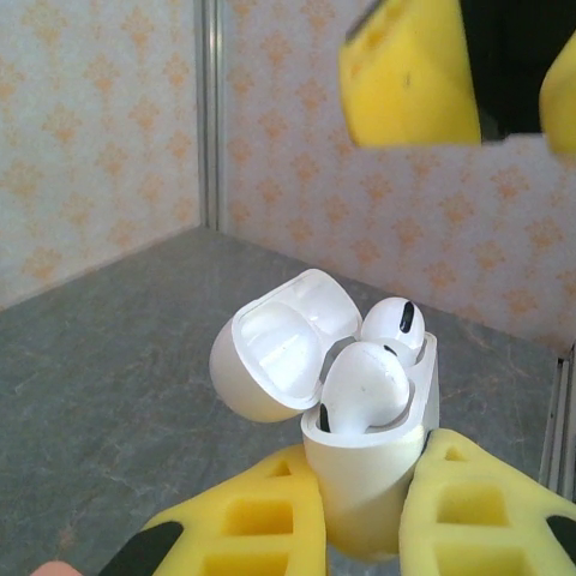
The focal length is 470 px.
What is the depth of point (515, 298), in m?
0.784
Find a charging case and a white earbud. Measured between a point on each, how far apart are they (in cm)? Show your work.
Charging case: at (270, 351), depth ≈ 8.1 cm
White earbud: at (366, 389), depth ≈ 7.8 cm
Gap in the image plane ≈ 1.7 cm
Depth gap = 8.1 − 7.8 = 0.3 cm
Total distance = √(gap in the image plane² + depth gap²) = √(1.7² + 0.3²) = 1.7 cm
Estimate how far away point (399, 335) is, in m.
0.104
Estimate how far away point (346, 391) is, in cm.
7.9
